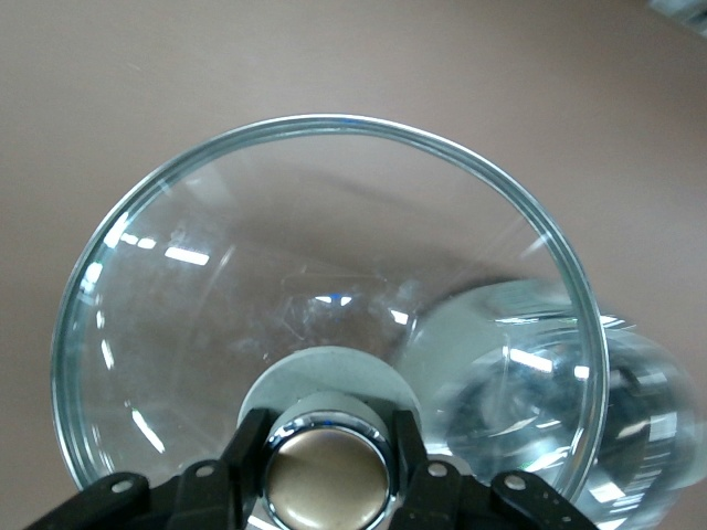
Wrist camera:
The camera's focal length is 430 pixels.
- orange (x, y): can't see any orange
- lens-to-brass-coloured knob distance: 12.8 cm
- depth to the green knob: no green knob in this image
- spatial distance the spot at <483, 509> to the spot at <653, 186>: 44.5 cm
